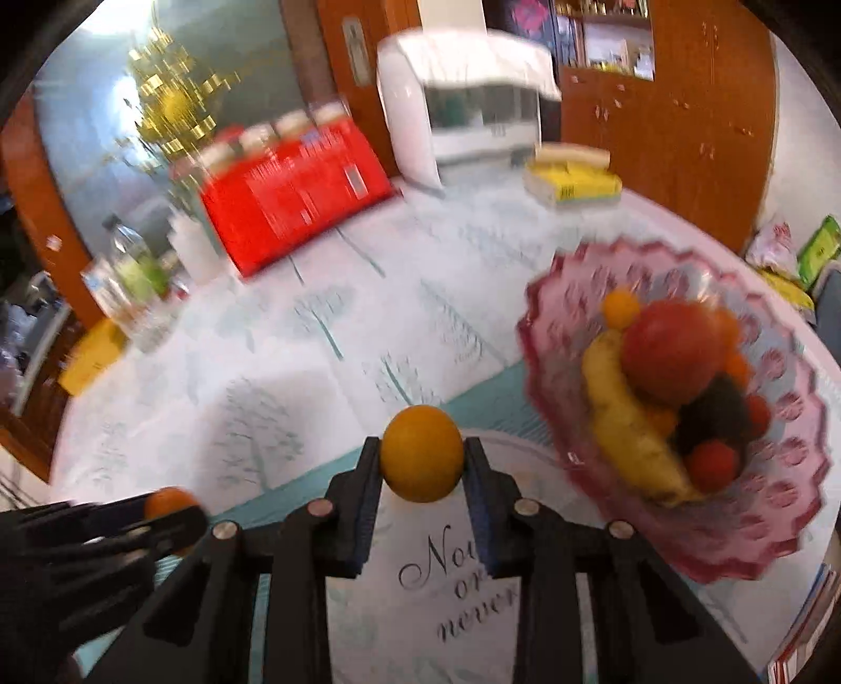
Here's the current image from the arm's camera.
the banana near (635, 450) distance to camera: 13cm.
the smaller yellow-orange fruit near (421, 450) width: 3cm.
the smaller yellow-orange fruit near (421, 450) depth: 10cm.
